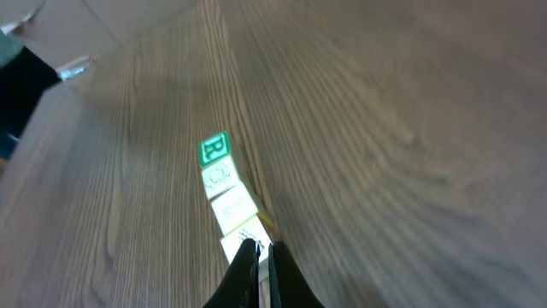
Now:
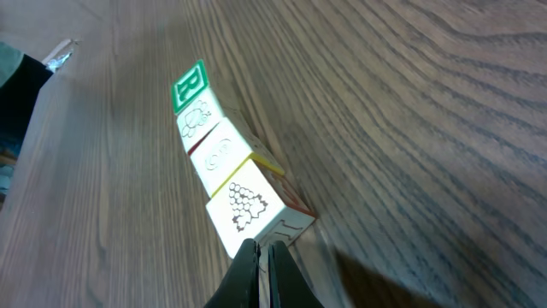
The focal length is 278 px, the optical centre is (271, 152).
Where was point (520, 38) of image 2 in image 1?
[420, 174]
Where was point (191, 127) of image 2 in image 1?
[214, 181]
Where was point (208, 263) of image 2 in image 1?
[207, 280]
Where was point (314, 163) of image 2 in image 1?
[293, 223]
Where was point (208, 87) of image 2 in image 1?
[229, 155]
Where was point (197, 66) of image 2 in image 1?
[221, 135]
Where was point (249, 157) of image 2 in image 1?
[256, 214]
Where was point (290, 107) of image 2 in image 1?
[283, 179]
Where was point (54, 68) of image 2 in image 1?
[65, 77]
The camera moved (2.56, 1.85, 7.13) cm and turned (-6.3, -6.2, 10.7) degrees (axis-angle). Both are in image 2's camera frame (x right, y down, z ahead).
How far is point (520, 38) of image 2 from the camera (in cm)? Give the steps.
In image 1: (420, 174)
Lens distortion: small
Corrected for the turn = (420, 174) rotated by (6.3, 6.2, -10.7) degrees = (460, 111)
Disparity in y = 111 - 38 = 73 px
Pixels from centre = 111 - 152 = -41 px
Depth = (focal length × move down - pixels from centre × move ahead) / disparity = (278 × 1.85 - (-41) × 7.13) / 73 = (514.3 - (-292.33)) / 73 = 806.63 / 73 = 11.0 cm
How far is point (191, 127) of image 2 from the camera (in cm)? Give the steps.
In image 1: (214, 181)
Lens distortion: small
Corrected for the turn = (214, 181) rotated by (6.3, 6.2, -10.7) degrees = (248, 157)
Disparity in x = 248 - 191 = 57 px
Pixels from centre = 248 - 271 = -23 px
Depth = (focal length × move right - pixels from centre × move ahead) / disparity = (278 × 2.56 - (-23) × 7.13) / 57 = (711.68 - (-163.99)) / 57 = 875.67 / 57 = 15.4 cm
